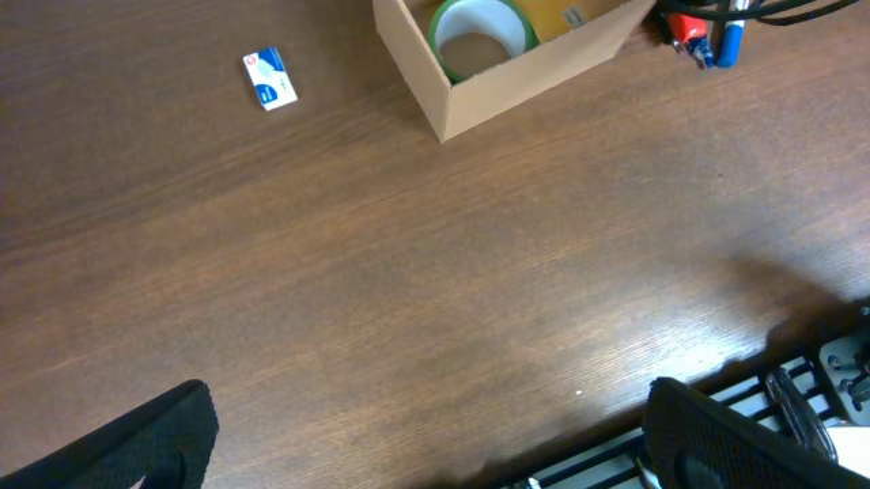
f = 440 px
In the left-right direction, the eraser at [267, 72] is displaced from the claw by 15.3 centimeters to the left.
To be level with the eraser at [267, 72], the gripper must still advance 35.6 centimeters.
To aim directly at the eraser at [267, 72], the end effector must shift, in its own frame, up.
